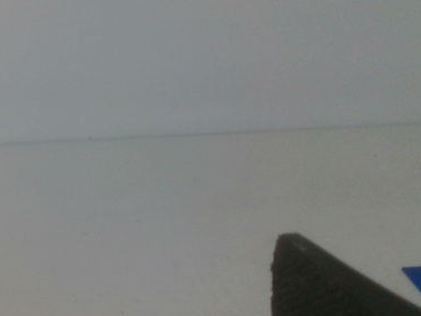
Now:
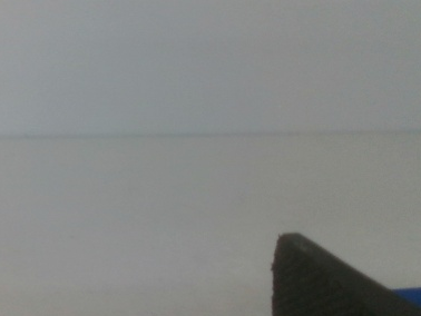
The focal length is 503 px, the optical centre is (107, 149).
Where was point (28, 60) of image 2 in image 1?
[92, 64]
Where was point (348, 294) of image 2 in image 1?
on the gripper
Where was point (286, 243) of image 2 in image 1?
on the gripper
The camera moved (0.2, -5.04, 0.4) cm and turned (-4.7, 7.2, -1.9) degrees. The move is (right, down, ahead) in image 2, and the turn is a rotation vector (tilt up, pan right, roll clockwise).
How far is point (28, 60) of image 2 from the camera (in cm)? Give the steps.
Same point in image 1: (92, 64)
Lens distortion: small
Corrected for the turn = (92, 64) rotated by (4.7, -7.2, 1.9) degrees = (31, 18)
Shift in y = 18 − 60 = -42 px
Pixels from centre = 18 − 149 = -131 px
Depth = (focal length × move down − pixels from centre × move ahead) ÷ shift = (503 × (-5.04) − (-131) × 0.4) ÷ (-42) = (-2535.12 − (-52.4)) ÷ (-42) = -2482.72 ÷ (-42) = 59.1 cm
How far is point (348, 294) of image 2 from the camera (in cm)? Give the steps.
Same point in image 1: it moves with the camera, so can't triangulate
Depth by eye ≈ 8.6 cm
